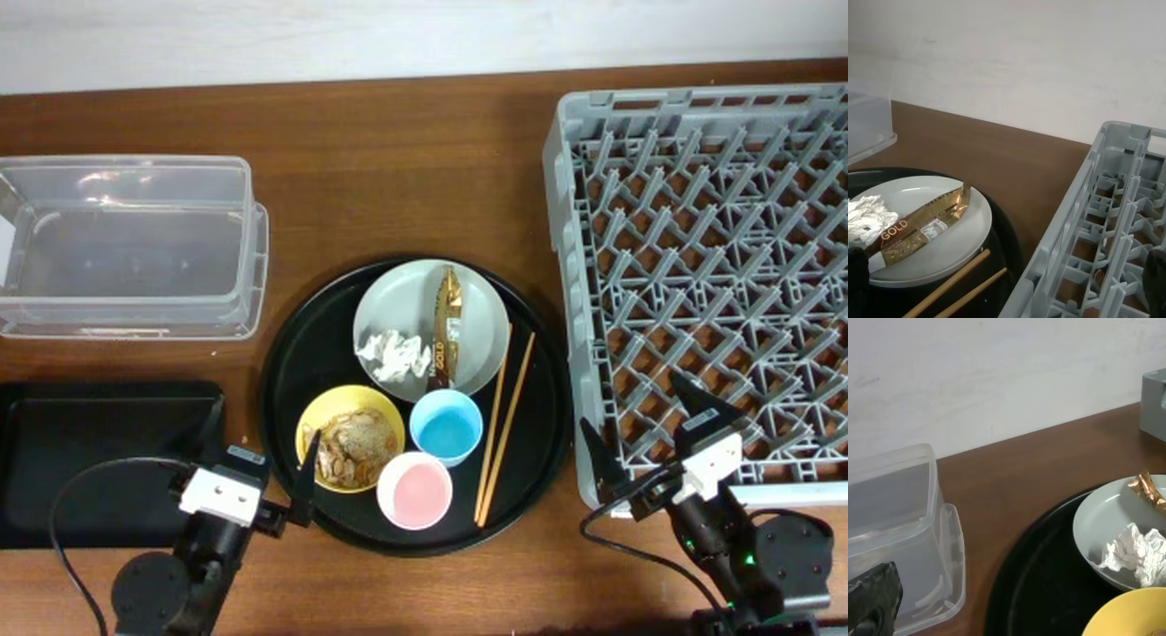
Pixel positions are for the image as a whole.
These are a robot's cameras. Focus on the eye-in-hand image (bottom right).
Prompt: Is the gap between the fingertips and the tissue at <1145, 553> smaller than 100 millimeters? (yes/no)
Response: No

